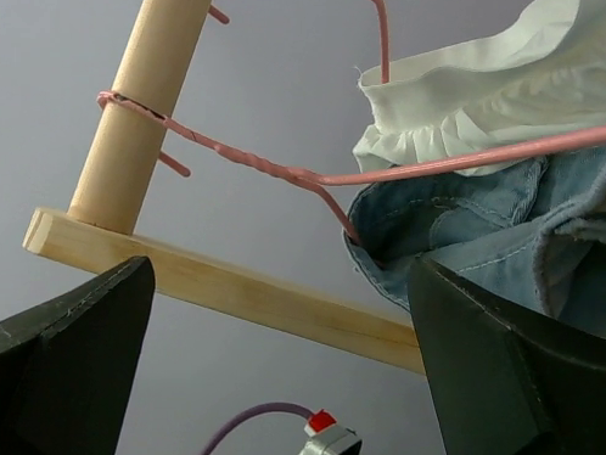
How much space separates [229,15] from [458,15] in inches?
10.18

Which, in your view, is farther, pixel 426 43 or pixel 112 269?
pixel 426 43

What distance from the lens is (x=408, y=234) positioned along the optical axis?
31.6 cm

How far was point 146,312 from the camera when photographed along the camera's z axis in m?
0.143

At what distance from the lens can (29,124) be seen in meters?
0.533

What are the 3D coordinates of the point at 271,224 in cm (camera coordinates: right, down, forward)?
(-3.7, -0.4, 56.6)

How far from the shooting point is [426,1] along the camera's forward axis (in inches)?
20.89

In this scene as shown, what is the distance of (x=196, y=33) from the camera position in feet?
0.710

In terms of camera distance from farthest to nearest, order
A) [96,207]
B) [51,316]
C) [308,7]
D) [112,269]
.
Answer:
1. [308,7]
2. [96,207]
3. [112,269]
4. [51,316]

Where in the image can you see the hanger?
[248, 161]

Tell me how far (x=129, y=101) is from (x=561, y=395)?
0.191 m

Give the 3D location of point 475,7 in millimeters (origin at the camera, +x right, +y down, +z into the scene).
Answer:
(195, -249, 535)

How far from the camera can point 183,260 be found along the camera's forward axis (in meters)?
0.201

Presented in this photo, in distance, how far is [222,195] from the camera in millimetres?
555

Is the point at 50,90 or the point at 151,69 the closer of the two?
the point at 151,69

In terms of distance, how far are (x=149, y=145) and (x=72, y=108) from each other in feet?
1.278

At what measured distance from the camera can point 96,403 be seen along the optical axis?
0.105m

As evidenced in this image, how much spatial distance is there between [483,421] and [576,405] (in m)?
0.034
